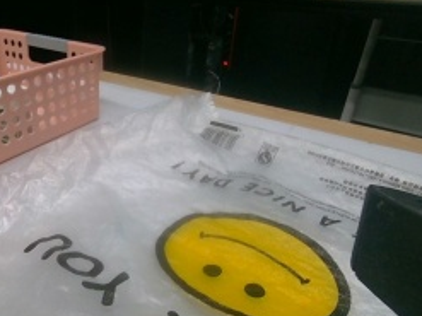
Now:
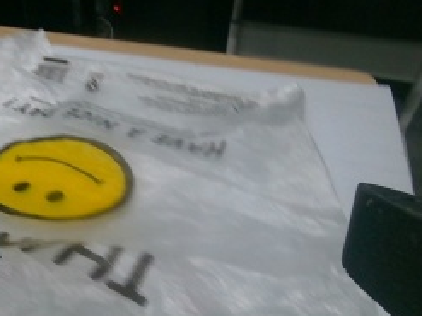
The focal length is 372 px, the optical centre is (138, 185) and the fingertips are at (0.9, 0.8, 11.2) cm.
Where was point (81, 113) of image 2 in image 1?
[261, 190]
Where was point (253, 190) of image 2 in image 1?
out of view
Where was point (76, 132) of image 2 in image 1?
[260, 211]
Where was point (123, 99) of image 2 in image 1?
[303, 178]
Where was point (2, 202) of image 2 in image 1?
[197, 288]
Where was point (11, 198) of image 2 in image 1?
[204, 285]
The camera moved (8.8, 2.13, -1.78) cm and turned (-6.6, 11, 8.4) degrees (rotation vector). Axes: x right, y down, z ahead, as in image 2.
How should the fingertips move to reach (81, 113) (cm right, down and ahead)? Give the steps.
Match in image 1: (261, 190)
Lens distortion: small
Corrected for the turn = (261, 190) rotated by (6.6, -11, -8.4) degrees = (183, 135)
Disparity in x = 183 - 81 = 102 px
Pixels from centre = 183 - 138 = 45 px
Depth = (focal length · move right - pixels from centre · move ahead) / disparity = (372 · 8.8 - 45 · (-1.78)) / 102 = (3273.6 - (-80.1)) / 102 = 3353.7 / 102 = 32.9 cm
Right of the camera = (x - centre x) · depth / focal length = (81 - 138) · 32.9 / 372 = -5.0 cm
Down from the camera = (y - centre y) · depth / focal length = (113 - 185) · 32.9 / 372 = -6.4 cm
Offset = (right, down, depth) - fingertips = (-5.0, -6.4, 32.9) - (0.9, 0.8, 11.2) = (-5.9, -7.2, 21.7) cm
Would closing now pinch that exact spot? no
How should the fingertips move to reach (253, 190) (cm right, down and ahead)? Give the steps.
Match in image 1: out of view, so can't triangulate
Depth by eye ≈ 25.5 cm
Right of the camera = (x - centre x) · depth / focal length = (253 - 138) · 25.5 / 372 = 7.9 cm
Down from the camera = (y - centre y) · depth / focal length = (190 - 185) · 25.5 / 372 = 0.3 cm
Offset = (right, down, depth) - fingertips = (7.9, 0.3, 25.5) - (0.9, 0.8, 11.2) = (7.0, -0.5, 14.3) cm
Would closing now pinch that exact spot? no
